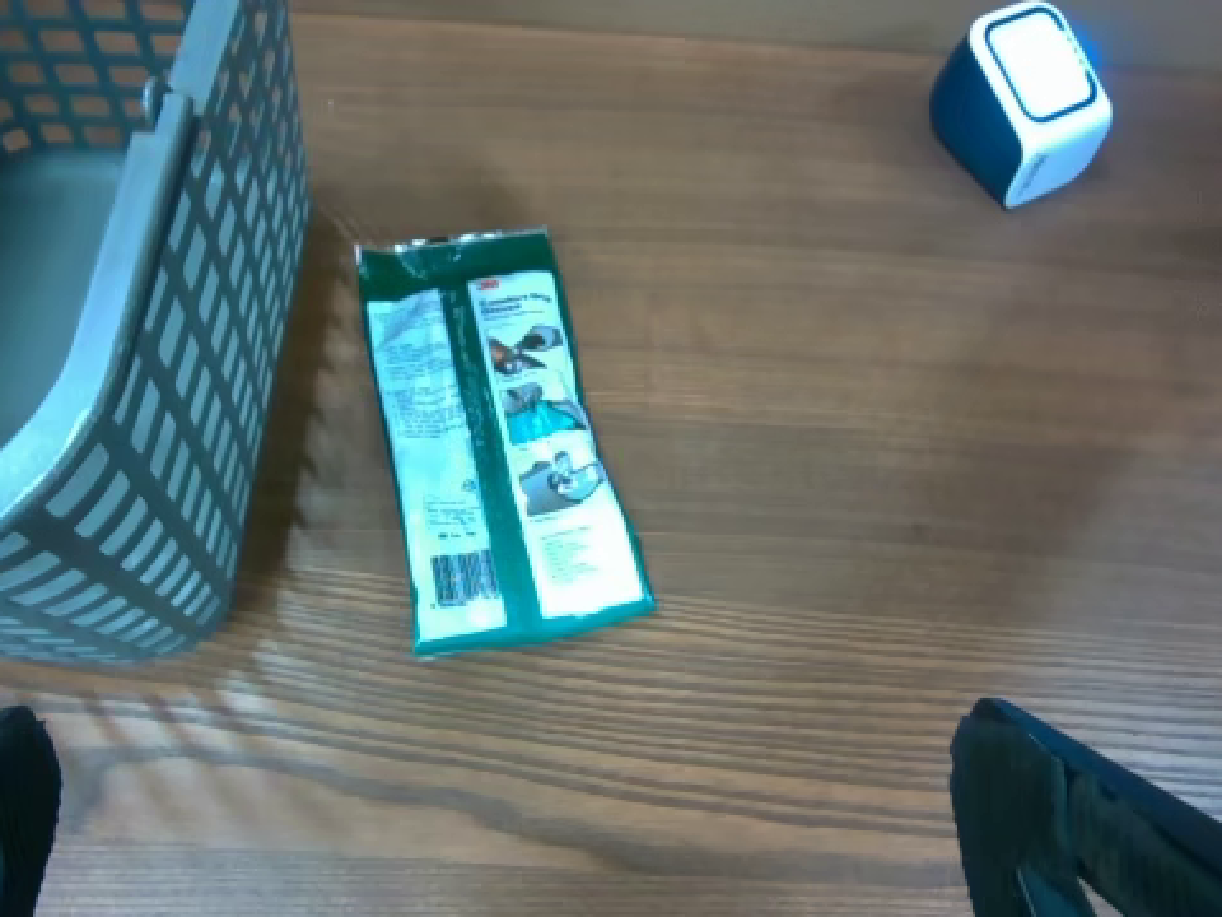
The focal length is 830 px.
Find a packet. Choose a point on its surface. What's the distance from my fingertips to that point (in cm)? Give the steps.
Where the fingertips would meet: pixel (515, 752), depth ≈ 9.5 cm
Packet: pixel (518, 536), depth ≈ 48.3 cm
Ahead = object depth - fingertip depth = 48.3 - 9.5 = 38.8 cm
Right of the fingertips ≈ -0.2 cm
Down from the fingertips ≈ 1.1 cm
Straight-line distance = √(ahead² + right² + down²) = √(38.8² + (-0.2)² + 1.1²) = 38.8 cm
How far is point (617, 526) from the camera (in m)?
0.48
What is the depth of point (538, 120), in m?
0.66
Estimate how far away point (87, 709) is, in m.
0.09
